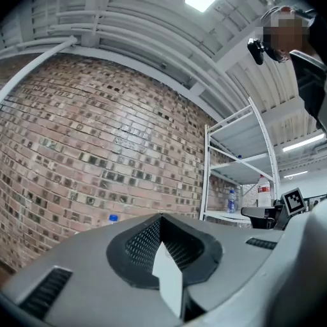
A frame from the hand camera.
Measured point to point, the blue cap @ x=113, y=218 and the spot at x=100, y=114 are 73cm apart.
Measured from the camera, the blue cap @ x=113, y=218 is 30cm away.
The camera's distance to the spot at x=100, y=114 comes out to 61cm.
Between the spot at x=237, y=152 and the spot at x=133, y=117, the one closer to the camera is the spot at x=133, y=117.
